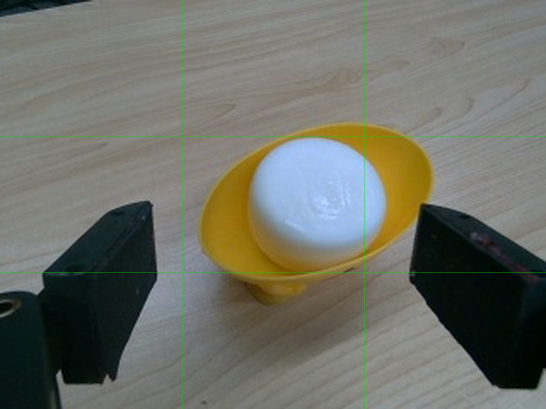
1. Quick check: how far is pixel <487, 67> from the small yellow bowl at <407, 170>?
8in
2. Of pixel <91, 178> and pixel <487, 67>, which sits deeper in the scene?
pixel <487, 67>
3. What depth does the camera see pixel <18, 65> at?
11in
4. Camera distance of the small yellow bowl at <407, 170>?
8in
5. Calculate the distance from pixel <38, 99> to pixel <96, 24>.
4in
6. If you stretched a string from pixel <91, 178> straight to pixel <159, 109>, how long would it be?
3in
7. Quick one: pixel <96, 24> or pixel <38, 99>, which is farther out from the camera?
pixel <96, 24>
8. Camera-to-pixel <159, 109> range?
11in
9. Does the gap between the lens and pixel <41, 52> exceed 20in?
no
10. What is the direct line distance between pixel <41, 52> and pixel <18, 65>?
1in
